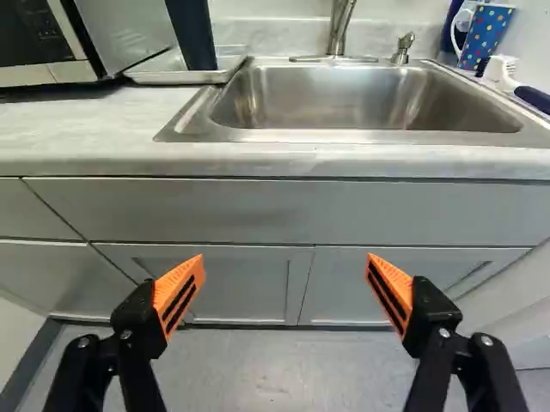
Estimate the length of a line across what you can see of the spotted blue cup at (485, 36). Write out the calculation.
Real size ≈ 7.9 cm
Endpoints: (468, 30), (499, 42)
Apparent size = √((499 − 468)² + (42 − 30)²) = 33 px
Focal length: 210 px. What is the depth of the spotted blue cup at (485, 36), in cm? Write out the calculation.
Distance = focal length × real size ÷ apparent size = 210 × 7.9 ÷ 33 = 50.3 cm
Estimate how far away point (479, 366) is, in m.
0.09
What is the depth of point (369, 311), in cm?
72.2
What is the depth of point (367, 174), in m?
0.27
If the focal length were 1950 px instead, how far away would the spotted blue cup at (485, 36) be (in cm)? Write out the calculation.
Distance = focal length × real size ÷ apparent size = 1950 × 7.9 ÷ 33 = 466.8 cm
